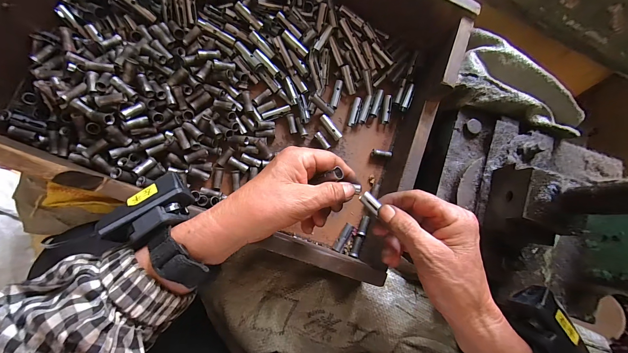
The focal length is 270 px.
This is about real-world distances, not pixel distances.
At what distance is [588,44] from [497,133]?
0.907 ft

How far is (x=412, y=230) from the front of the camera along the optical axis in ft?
0.724

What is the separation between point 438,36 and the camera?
1.106 feet

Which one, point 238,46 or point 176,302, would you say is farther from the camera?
point 238,46

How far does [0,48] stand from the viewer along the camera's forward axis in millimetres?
259

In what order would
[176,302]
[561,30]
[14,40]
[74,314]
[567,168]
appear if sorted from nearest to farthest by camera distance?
[74,314]
[176,302]
[14,40]
[567,168]
[561,30]

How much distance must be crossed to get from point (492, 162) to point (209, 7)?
38.2 cm

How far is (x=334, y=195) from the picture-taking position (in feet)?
0.754

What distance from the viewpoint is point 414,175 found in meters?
0.301

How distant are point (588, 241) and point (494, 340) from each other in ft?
0.722

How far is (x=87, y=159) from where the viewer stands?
0.896 feet

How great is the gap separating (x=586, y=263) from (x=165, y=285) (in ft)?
1.443

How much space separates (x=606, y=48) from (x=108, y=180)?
0.694 metres

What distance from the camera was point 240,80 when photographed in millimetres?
318

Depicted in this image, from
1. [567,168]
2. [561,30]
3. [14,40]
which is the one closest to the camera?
[14,40]

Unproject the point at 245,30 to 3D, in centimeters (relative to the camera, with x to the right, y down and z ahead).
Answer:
(-8.5, -18.0, 32.7)

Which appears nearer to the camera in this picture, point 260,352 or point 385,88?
point 260,352

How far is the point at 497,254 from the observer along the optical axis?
292 millimetres

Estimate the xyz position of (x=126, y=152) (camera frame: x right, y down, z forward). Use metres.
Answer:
(-0.198, -0.025, 0.280)

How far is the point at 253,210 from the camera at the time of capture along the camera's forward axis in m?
0.205

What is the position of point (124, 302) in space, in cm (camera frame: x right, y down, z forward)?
(-13.6, 9.1, 19.1)

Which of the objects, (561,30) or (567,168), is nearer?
(567,168)

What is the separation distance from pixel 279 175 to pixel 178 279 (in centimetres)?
11.1
